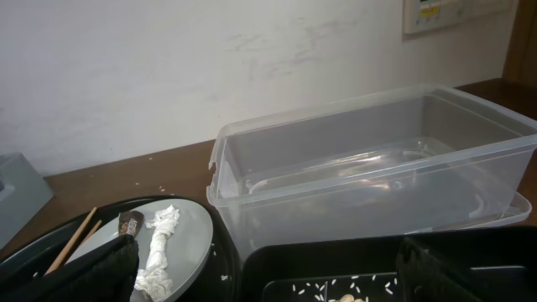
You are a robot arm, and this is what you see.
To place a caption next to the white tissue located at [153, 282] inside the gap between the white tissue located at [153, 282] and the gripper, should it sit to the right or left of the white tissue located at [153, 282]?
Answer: right
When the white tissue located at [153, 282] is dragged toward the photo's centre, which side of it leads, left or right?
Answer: right
